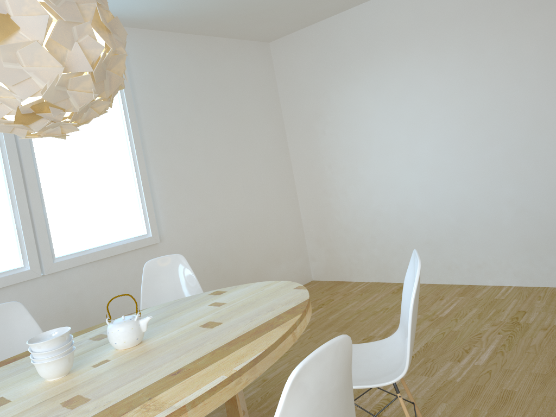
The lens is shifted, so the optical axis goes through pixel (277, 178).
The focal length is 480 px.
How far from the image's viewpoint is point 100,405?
1.45 metres

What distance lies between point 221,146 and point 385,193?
1647 millimetres

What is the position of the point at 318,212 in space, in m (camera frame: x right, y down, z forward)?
(0.44, 0.37, 5.23)

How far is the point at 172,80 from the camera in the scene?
4290 mm

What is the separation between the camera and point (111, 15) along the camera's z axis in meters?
1.71

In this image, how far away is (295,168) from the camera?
5.35 meters

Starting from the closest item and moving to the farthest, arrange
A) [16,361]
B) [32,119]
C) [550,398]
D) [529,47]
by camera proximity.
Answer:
[32,119], [16,361], [550,398], [529,47]

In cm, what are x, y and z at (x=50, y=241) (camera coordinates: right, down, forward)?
(-157, 44, 331)

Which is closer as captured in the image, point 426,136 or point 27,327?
point 27,327

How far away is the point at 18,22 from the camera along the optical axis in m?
1.42

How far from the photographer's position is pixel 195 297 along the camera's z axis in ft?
8.48

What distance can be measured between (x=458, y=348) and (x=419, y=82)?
2302 millimetres

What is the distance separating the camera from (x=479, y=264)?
416cm

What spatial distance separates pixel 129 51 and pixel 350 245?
112 inches

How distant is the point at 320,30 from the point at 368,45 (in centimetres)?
58

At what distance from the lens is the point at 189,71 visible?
4.45m

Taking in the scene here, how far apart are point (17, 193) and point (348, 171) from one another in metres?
2.99

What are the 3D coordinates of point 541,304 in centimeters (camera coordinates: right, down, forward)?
(192, 92, 351)

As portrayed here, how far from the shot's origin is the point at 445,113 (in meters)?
4.17

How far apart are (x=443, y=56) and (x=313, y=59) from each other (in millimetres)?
1376

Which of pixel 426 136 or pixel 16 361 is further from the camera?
pixel 426 136

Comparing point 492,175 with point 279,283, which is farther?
point 492,175

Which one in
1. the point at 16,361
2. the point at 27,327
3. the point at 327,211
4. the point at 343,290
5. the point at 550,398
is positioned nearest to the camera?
the point at 16,361
